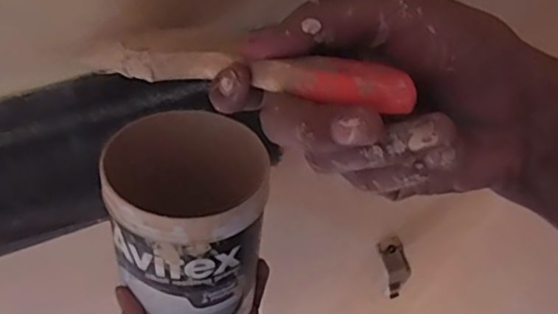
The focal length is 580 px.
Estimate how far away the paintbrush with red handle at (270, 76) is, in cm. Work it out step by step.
Endpoints: (89, 46), (417, 91)
Actual span ~ 14.2 cm
Span in the image = sqrt((417 - 89)**2 + (91 - 46)**2) = 331 px
Distance from the camera = focal length * actual span / span in the image = 580 * 14.2 / 331 = 24.9 cm
